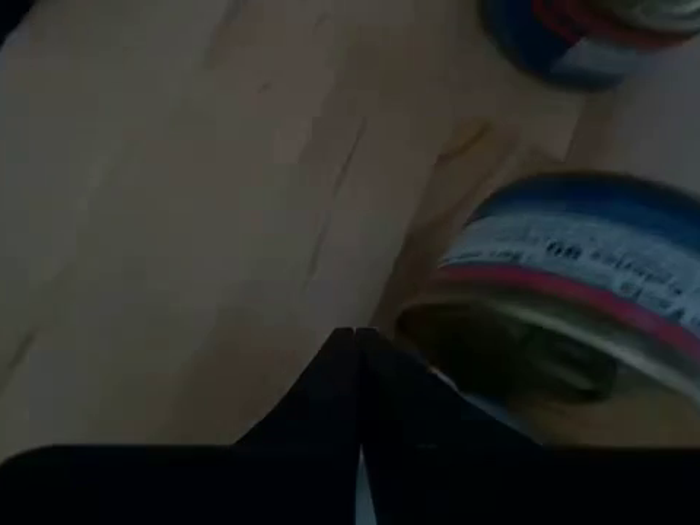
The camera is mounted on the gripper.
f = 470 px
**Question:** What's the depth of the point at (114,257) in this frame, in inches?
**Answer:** From where the picture was taken, the point at (114,257) is about 5.6 in away.

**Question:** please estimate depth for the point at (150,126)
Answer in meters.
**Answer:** The point at (150,126) appears at a camera distance of 0.153 m.

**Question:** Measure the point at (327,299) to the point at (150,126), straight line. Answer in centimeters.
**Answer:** From the point at (327,299) to the point at (150,126) it is 8.2 cm.

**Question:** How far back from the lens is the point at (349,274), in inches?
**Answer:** Relative to the camera, the point at (349,274) sits at a depth of 6.3 in.

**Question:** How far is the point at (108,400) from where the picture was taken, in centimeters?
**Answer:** From where the picture was taken, the point at (108,400) is about 13.5 cm away.

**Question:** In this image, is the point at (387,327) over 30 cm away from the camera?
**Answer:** no

